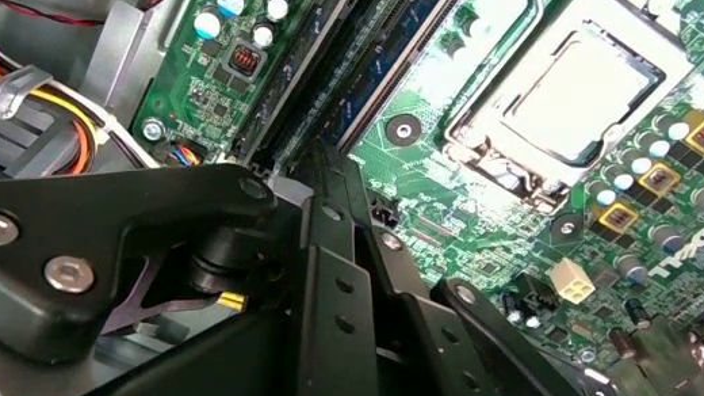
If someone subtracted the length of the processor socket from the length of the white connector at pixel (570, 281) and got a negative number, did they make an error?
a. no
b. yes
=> a
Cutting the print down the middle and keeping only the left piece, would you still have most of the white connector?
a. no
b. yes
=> a
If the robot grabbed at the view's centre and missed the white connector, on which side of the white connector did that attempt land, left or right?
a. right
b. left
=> b
